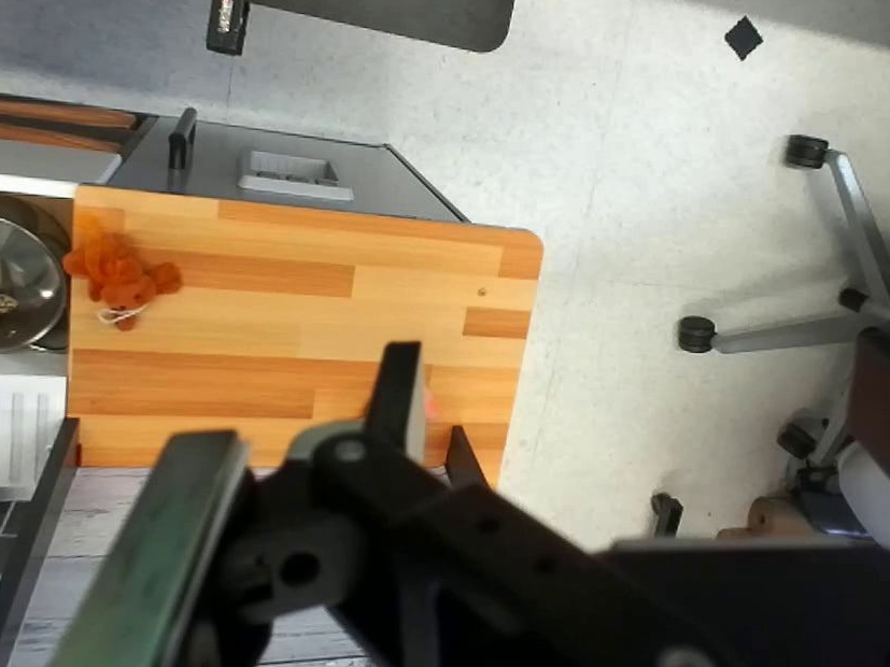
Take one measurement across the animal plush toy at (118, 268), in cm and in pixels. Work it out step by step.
Real size ~ 6.4 cm
Endpoints: (91, 235), (147, 303)
Size in pixels = sqrt((147 - 91)**2 + (303 - 235)**2) = 88 px
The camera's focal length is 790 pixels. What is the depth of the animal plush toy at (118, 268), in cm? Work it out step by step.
Distance = focal length * real size / size in pixels = 790 * 6.4 / 88 = 57.5 cm
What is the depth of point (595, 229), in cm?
134.9
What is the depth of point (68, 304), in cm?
66.0
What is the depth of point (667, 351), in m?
1.47
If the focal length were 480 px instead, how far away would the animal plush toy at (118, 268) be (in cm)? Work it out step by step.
Distance = focal length * real size / size in pixels = 480 * 6.4 / 88 = 34.9 cm
